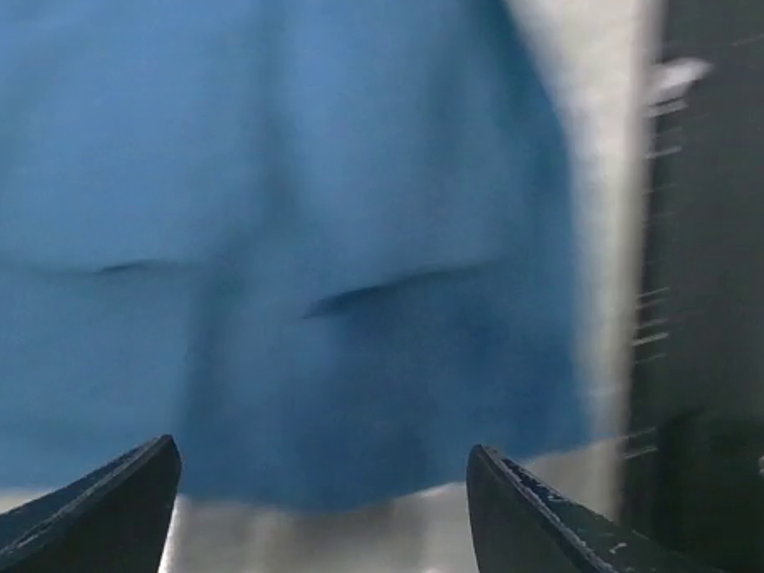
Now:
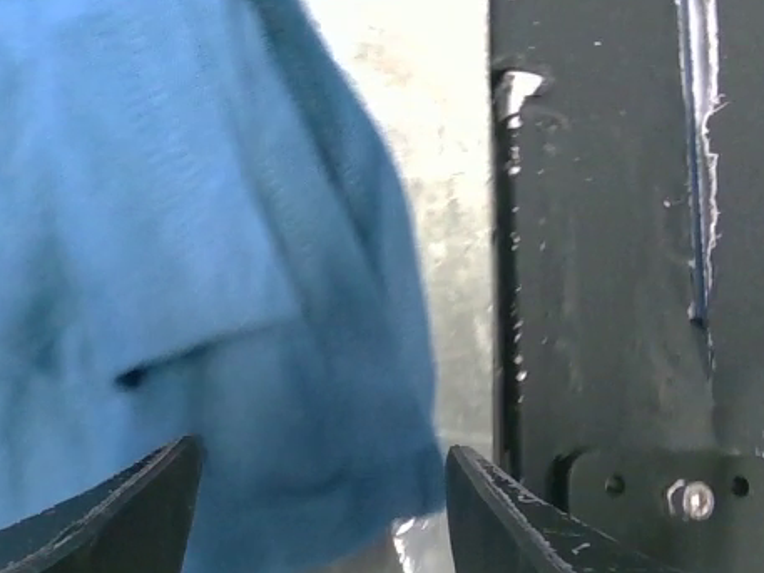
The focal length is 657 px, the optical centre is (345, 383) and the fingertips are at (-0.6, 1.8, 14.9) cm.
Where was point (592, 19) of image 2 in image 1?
[750, 16]
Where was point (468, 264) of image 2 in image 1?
[615, 234]
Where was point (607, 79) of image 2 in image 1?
[759, 74]
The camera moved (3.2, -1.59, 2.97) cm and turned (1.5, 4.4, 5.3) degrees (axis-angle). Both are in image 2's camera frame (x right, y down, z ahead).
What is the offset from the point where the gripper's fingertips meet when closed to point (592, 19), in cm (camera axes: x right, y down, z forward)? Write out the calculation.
Match in image 1: (750, 16)
Lens distortion: small
Without the rotation = (750, 16) rotated by (-1.5, -4.4, -5.3) degrees = (646, 21)
Parallax in x = 646 - 592 = 54 px
Pixels from centre = 646 - 345 = 301 px
Depth = (focal length × move right - pixels from centre × move ahead) / parallax = (657 × 3.2 - 301 × 2.97) / 54 = (2102.4 - 893.97) / 54 = 1208.43 / 54 = 22.4 cm
Right of the camera ≈ 8.6 cm
Down from the camera ≈ -12.6 cm
From the fingertips = (right, down, depth) - fingertips = (8.6, -12.6, 22.4) - (-0.6, 1.8, 14.9) = (9.2, -14.4, 7.5) cm
Would closing now pinch that exact spot? no
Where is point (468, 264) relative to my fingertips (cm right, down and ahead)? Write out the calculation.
Match in image 1: (615, 234)
Lens distortion: small
Without the rotation = (615, 234) rotated by (-1.5, -4.4, -5.3) degrees = (543, 235)
Parallax in x = 543 - 468 = 75 px
Pixels from centre = 543 - 345 = 198 px
Depth = (focal length × move right - pixels from centre × move ahead) / parallax = (657 × 3.2 - 198 × 2.97) / 75 = (2102.4 - 588.06) / 75 = 1514.34 / 75 = 20.2 cm
Right of the camera = (x - centre x) × depth / focal length = (468 - 345) × 20.2 / 657 = 3.8 cm
Down from the camera = (y - centre y) × depth / focal length = (264 - 383) × 20.2 / 657 = -3.7 cm
From the fingertips = (right, down, depth) - fingertips = (3.8, -3.7, 20.2) - (-0.6, 1.8, 14.9) = (4.4, -5.5, 5.3) cm
Would closing now pinch that exact spot? no
